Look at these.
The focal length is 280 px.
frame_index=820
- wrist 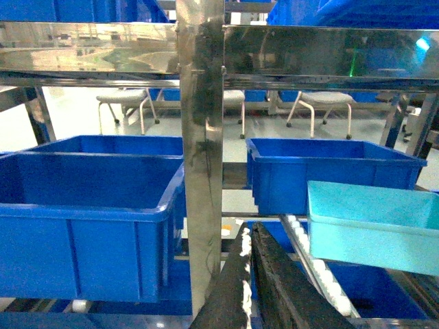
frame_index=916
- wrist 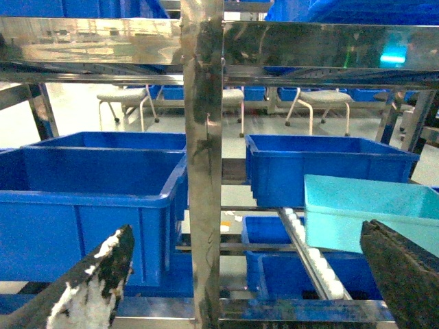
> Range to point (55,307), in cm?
6.3
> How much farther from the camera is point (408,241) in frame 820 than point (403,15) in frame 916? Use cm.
26.3
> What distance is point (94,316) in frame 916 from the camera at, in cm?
7.5
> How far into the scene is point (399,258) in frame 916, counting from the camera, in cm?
8.2
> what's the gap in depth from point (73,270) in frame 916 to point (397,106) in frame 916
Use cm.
94.3
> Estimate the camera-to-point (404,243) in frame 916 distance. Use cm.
8.3
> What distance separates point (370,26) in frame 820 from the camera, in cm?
26.3
